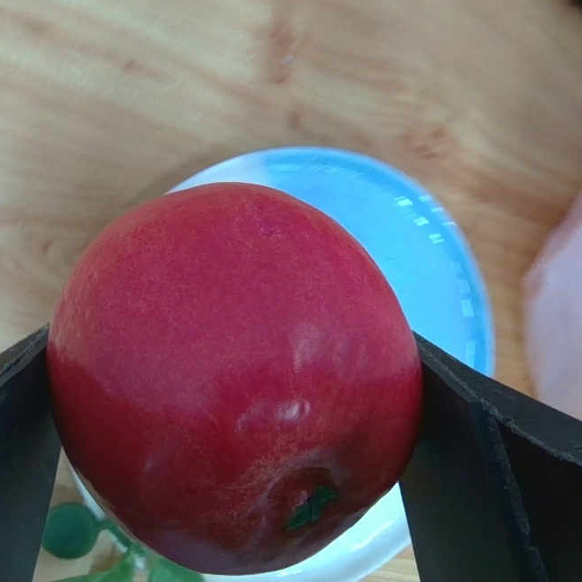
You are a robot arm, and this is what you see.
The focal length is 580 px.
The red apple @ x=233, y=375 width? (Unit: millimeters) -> 67 mm
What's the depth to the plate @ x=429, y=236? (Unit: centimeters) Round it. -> 28 cm
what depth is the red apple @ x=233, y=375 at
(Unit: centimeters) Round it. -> 9 cm
